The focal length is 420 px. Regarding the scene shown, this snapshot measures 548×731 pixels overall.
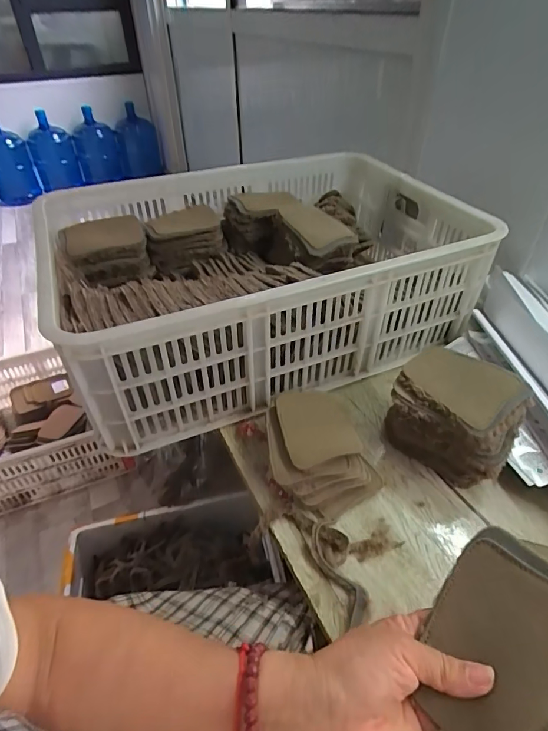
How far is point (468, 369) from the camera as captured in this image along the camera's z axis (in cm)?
49.1

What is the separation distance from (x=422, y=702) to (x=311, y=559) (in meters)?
0.189

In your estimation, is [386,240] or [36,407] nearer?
[386,240]

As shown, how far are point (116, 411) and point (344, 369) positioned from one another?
1.060 ft

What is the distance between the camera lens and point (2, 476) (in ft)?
3.396

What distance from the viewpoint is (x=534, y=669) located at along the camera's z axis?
0.818 ft

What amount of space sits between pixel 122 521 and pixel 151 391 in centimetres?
51.3

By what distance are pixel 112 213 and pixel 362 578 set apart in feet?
2.280

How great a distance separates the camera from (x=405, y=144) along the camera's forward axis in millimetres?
1098

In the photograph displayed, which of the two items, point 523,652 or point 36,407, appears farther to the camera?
point 36,407

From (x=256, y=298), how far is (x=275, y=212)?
33.5 cm

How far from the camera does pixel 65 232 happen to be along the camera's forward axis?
0.683 m

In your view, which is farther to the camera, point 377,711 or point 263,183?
point 263,183

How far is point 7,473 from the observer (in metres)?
1.038

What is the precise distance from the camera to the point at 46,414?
50.77 inches

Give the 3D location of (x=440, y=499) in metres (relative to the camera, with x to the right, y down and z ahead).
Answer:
(0.197, 0.158, 0.499)

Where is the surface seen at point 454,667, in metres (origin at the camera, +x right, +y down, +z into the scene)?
(0.112, 0.189, 0.264)

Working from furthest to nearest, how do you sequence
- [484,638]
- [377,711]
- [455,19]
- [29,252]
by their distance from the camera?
[29,252], [455,19], [484,638], [377,711]

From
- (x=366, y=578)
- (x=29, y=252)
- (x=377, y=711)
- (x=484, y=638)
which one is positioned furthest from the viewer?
(x=29, y=252)

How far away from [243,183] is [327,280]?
1.486ft

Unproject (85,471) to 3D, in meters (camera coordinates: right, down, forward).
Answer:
(-0.504, 0.283, 1.129)

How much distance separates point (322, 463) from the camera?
471mm

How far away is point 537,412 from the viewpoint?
1.865 ft
